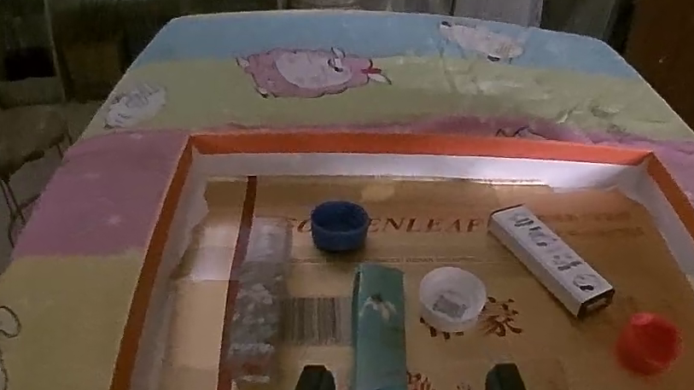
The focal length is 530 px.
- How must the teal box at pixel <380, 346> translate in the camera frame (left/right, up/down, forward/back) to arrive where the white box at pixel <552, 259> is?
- 3.3 in to the right, 1.3 in up, 1.9 in forward
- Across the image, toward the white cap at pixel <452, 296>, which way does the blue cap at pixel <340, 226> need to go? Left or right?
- right
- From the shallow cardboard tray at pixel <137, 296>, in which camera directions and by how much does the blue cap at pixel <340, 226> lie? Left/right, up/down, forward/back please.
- 3.0 in to the right, 1.2 in up, 2.9 in forward
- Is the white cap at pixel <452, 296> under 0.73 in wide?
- no
